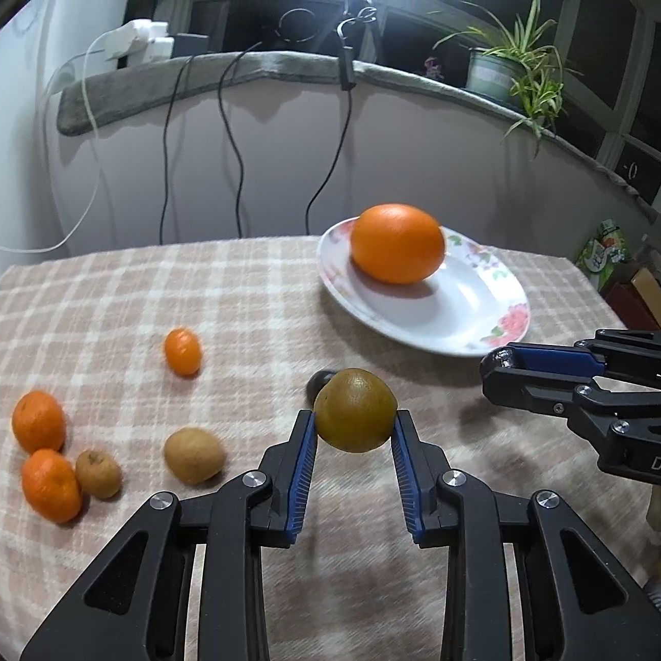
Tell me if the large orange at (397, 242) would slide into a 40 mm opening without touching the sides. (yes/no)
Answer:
No
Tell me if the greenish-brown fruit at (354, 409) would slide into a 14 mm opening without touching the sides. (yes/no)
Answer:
No
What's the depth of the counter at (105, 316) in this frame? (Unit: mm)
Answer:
About 182 mm from the camera.
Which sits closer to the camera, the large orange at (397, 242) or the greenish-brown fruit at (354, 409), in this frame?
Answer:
The greenish-brown fruit, it seems.
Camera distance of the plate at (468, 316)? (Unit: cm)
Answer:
I'd estimate 24.7 cm.
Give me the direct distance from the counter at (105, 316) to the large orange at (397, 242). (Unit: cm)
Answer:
Around 23.0 cm.
